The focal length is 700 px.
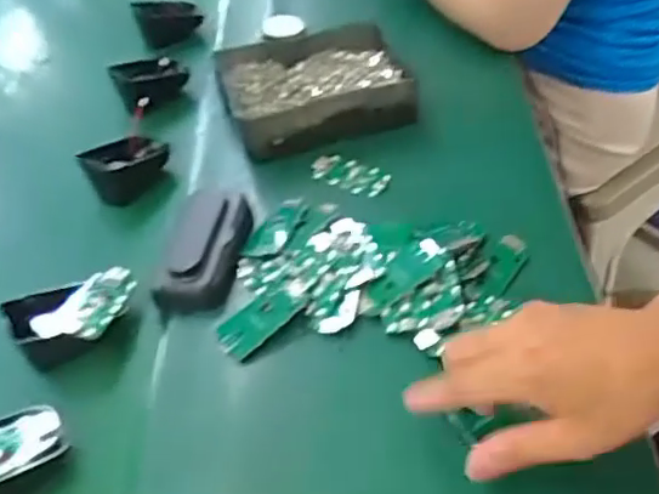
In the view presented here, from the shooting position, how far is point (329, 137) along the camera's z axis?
0.612 m

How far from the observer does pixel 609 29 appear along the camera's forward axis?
75.7cm

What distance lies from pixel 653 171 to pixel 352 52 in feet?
1.582

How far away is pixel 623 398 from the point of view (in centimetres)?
32.7

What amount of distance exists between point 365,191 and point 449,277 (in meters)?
0.132

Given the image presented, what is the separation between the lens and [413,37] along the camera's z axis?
75.0 cm

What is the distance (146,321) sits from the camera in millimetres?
513

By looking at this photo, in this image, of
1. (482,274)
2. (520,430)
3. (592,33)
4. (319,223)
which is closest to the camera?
(520,430)

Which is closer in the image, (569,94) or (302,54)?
(302,54)

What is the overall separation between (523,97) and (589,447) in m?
0.555

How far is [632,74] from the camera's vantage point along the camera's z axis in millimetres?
791

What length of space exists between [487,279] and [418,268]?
0.162 ft

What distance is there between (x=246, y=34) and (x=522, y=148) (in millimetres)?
544

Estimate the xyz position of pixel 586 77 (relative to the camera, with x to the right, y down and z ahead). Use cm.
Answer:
(30.5, -20.2, 79.3)

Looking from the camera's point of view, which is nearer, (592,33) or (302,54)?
(302,54)

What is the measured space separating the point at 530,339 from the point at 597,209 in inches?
24.26

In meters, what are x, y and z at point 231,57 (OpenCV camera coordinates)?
(-0.085, -0.171, 0.656)

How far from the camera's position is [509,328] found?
1.145 feet

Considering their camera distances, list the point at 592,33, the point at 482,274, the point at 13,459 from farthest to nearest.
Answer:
the point at 592,33
the point at 482,274
the point at 13,459

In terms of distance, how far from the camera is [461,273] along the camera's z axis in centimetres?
47.9

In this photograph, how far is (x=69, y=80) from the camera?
2.814 ft

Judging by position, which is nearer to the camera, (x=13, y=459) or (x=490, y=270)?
(x=13, y=459)

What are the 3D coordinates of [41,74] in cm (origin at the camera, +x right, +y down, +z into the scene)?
(-32.0, -19.5, 85.6)
